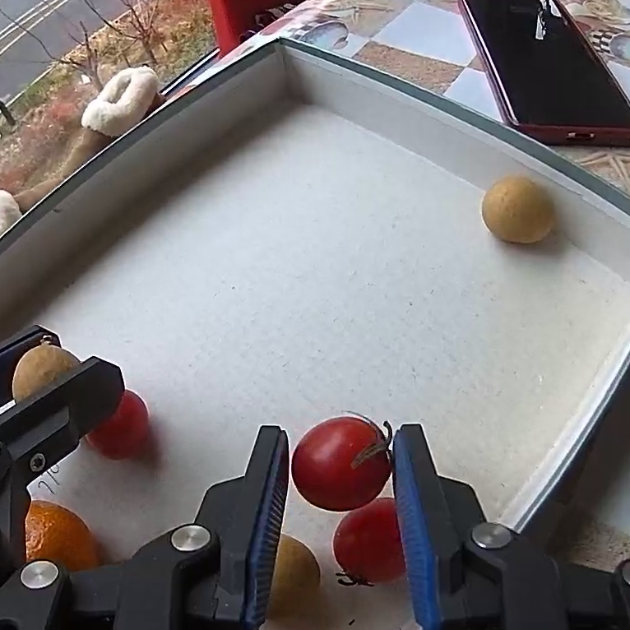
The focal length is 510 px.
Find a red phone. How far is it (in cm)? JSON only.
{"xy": [557, 93], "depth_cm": 22.7}
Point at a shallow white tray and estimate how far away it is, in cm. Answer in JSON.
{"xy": [283, 252], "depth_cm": 19.7}
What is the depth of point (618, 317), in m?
0.17
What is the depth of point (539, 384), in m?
0.16
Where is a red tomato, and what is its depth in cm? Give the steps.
Location: (342, 456)
Edges: (341, 417), (341, 511)
Apparent size = 511 - 417 = 94 px
Real size ≈ 2.2 cm
Depth = focal length * real size / apparent size = 510 * 2.2 / 94 = 11.9 cm
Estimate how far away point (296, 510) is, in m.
0.15
